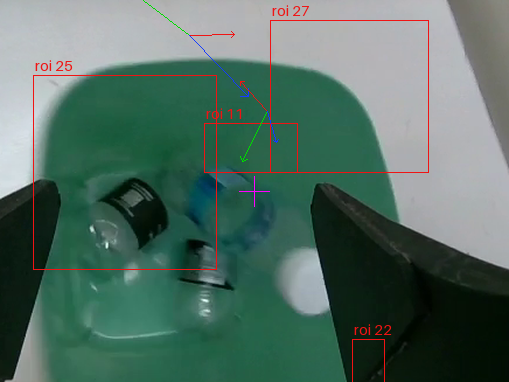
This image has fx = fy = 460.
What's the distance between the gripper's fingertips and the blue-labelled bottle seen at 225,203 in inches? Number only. 9.9
